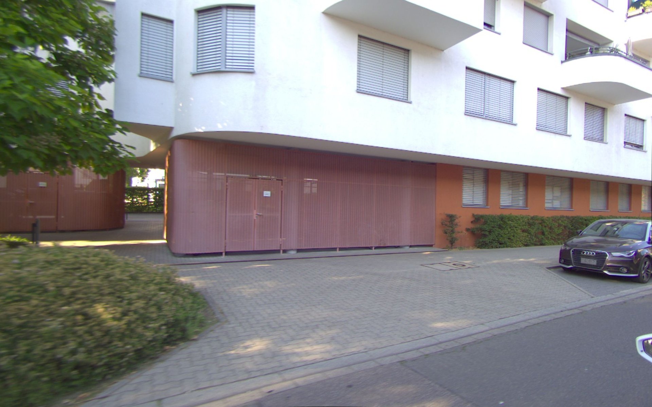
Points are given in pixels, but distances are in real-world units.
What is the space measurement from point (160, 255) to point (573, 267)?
36.4 feet

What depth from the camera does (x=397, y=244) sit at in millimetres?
12252

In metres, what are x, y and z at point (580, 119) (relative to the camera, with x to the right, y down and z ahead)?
(11.01, -3.65, 14.63)

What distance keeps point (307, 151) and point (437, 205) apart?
542cm

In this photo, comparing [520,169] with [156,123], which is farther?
[520,169]

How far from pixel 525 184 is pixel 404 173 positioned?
7055 millimetres

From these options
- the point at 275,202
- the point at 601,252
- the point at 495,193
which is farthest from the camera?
the point at 495,193

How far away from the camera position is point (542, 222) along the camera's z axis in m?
14.7

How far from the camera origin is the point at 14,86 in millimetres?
5178

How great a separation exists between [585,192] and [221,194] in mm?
18615

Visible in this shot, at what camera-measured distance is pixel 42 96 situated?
218 inches

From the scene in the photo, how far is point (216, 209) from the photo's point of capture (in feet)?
29.7

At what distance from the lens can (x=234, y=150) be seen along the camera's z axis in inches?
364

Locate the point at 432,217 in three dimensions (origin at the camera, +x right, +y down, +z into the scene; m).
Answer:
(3.91, 0.42, 12.65)

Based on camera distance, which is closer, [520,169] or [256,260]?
[256,260]

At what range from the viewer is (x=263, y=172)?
31.6 ft

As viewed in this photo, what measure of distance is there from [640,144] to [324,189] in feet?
58.2

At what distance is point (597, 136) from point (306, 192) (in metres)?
14.4

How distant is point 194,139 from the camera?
30.3 feet

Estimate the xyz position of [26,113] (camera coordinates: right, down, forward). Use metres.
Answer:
(-5.56, -1.64, 6.16)

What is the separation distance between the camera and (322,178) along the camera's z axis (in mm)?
10499

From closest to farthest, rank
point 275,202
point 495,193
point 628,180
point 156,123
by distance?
point 156,123, point 275,202, point 495,193, point 628,180

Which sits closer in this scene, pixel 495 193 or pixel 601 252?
pixel 601 252
